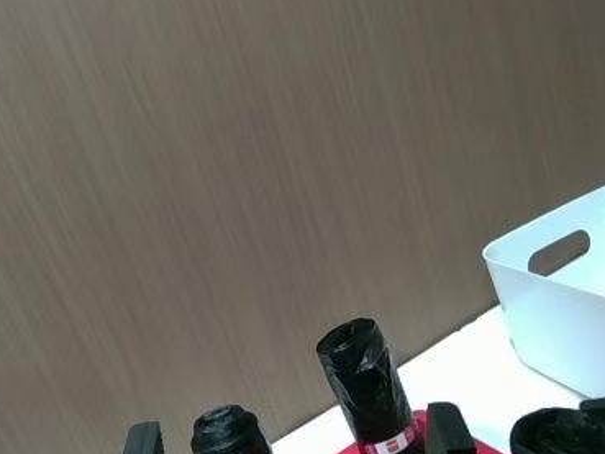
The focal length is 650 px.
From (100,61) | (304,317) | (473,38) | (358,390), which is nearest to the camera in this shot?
(358,390)

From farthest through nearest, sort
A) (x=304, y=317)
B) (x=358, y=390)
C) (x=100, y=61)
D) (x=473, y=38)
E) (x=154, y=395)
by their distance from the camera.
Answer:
(x=473, y=38), (x=304, y=317), (x=154, y=395), (x=100, y=61), (x=358, y=390)

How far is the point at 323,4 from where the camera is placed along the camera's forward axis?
577 mm

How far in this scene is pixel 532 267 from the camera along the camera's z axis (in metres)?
0.731

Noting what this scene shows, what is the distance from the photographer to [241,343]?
584 millimetres

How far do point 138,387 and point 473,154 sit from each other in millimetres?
405

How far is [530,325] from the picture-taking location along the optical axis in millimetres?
565

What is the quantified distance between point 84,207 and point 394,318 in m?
0.329

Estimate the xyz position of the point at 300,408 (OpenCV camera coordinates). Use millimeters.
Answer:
(-2, 175, 624)

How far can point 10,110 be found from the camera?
46.7cm

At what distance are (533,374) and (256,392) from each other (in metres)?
0.253

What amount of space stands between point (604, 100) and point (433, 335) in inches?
13.44

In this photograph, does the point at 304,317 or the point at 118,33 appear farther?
the point at 304,317

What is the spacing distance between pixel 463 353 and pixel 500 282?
0.398 feet

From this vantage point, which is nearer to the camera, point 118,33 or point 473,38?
point 118,33

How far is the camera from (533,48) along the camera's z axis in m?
0.700

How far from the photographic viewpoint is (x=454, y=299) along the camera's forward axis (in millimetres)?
699

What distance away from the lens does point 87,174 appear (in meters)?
0.500

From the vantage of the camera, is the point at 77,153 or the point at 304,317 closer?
the point at 77,153

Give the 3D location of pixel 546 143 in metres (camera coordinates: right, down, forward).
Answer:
(0.270, -0.093, 0.728)

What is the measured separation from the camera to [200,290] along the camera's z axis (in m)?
0.559

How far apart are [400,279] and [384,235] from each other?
0.170 feet

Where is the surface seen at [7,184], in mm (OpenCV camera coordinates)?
(-222, -32, 473)
